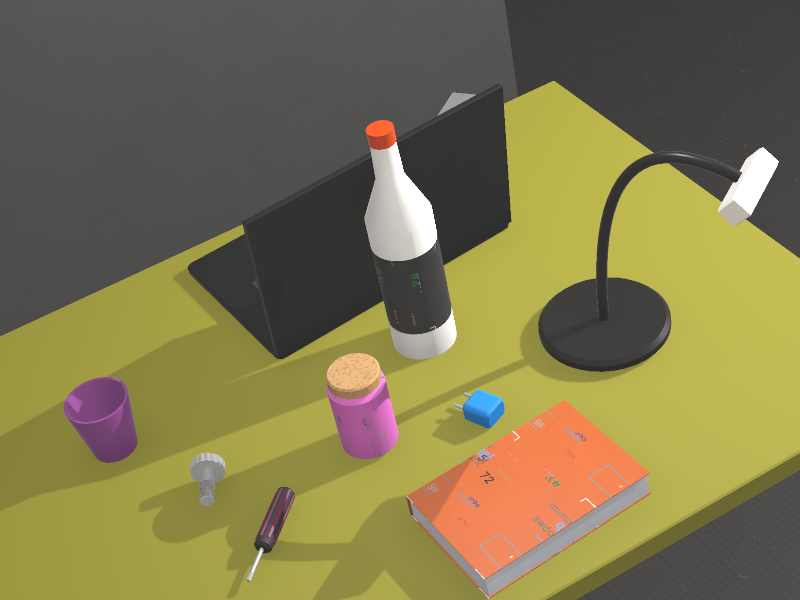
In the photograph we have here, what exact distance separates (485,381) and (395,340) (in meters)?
0.123

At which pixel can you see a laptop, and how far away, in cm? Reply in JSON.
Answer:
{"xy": [331, 238], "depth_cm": 166.4}

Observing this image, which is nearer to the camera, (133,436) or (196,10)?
(133,436)

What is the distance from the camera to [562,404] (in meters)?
1.556

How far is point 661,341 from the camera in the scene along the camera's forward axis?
162.9cm

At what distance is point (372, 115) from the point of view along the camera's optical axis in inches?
84.30

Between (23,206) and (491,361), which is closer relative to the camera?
(491,361)

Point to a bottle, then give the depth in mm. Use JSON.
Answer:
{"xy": [407, 254], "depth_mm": 1592}

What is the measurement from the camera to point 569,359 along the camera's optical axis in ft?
5.348

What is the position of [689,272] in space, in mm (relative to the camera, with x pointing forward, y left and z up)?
(1728, -345, 33)

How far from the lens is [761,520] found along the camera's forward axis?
2.569 metres

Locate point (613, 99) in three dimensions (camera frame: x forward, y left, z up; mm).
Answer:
(3642, -536, 504)

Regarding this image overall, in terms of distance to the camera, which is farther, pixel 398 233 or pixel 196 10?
pixel 196 10

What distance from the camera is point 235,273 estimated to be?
185.9 centimetres

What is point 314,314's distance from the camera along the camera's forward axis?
172.1 centimetres

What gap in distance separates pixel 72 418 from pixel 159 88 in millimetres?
526

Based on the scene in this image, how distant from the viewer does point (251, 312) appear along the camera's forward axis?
179.4 cm

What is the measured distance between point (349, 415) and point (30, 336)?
0.529m

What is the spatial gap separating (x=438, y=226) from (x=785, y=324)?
1.397ft
